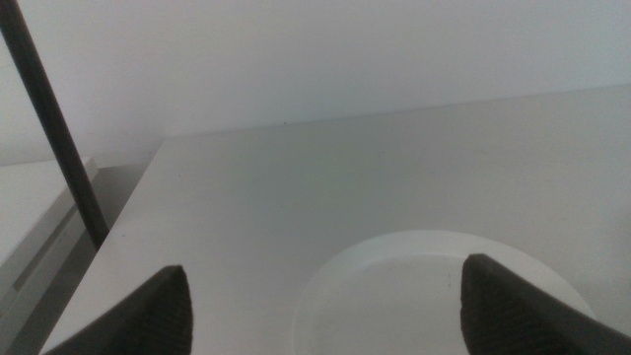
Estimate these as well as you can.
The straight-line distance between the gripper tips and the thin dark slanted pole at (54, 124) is 0.378 metres.
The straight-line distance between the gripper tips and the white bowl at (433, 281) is 0.237 metres.
